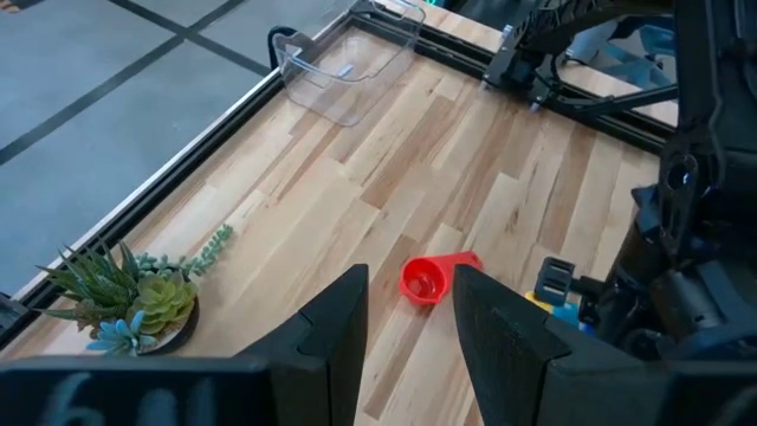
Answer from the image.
Is it untrue that the red cup at x=427, y=278 is not left of the plant at x=120, y=341?
A) no
B) yes
A
Which direction, right or left in the image, do you nudge the plant at x=120, y=341 to move it farther from the red cup at x=427, y=278?
A) right
B) left
B
